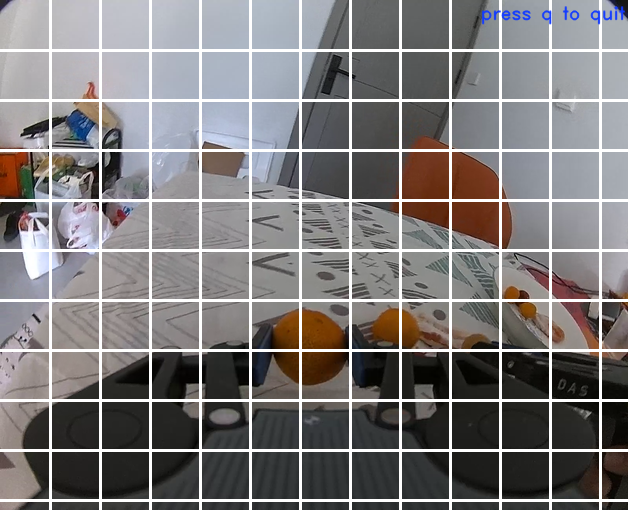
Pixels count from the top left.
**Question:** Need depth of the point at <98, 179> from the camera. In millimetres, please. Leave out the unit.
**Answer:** 1235

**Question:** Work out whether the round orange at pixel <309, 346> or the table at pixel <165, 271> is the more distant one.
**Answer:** table

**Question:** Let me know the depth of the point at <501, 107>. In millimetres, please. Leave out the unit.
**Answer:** 1079

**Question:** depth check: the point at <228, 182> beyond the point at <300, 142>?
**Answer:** no

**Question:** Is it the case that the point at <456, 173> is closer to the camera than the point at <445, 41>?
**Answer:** yes

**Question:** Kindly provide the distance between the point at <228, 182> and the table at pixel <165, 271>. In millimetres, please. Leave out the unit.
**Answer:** 234

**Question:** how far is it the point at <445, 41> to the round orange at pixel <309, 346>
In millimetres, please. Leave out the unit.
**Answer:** 1910

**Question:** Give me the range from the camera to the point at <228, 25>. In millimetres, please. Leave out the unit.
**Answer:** 1093

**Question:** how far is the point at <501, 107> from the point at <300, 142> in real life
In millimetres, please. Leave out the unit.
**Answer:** 1111

